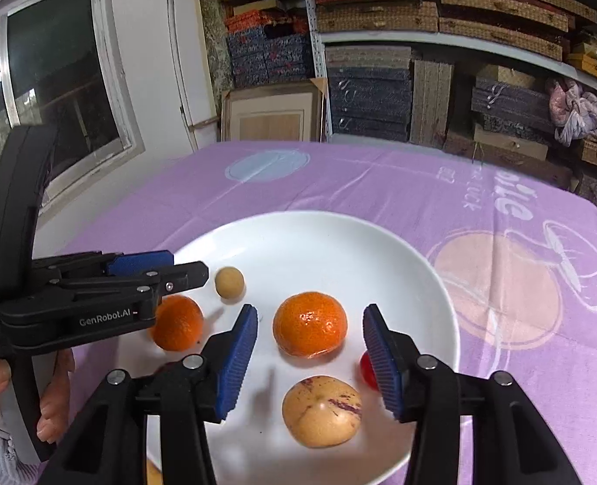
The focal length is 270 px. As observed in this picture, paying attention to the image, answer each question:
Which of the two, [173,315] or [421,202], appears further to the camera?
[421,202]

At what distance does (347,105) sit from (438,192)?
38.85 inches

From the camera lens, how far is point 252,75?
1.324m

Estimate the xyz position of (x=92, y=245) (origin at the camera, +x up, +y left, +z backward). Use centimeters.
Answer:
(-0.4, 36.7, -37.1)

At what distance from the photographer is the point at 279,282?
24.1 cm

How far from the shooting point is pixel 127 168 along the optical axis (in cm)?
110.5

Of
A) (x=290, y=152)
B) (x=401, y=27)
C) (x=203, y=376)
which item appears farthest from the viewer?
(x=401, y=27)

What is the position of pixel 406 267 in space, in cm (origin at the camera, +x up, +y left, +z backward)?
(-2.0, -8.8, -20.5)

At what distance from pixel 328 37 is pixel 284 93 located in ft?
1.166

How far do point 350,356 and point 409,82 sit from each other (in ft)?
3.767

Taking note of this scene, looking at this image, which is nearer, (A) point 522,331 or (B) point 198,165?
(A) point 522,331

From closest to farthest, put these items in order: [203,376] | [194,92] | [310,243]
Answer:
1. [203,376]
2. [310,243]
3. [194,92]

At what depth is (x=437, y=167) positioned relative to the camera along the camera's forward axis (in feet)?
1.325

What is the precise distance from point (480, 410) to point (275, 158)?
0.517m

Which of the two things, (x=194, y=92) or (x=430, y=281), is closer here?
(x=430, y=281)

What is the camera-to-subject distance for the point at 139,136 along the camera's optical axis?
1.131m

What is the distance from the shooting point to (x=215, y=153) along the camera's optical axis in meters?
0.605

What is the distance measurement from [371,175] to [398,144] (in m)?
0.867

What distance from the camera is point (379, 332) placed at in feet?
0.302

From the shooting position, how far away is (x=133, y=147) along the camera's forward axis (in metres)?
1.153

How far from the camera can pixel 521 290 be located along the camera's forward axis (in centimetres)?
19.1

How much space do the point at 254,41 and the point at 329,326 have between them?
1.586 metres

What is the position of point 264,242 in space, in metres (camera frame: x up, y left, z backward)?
(0.000, 0.035, -0.270)
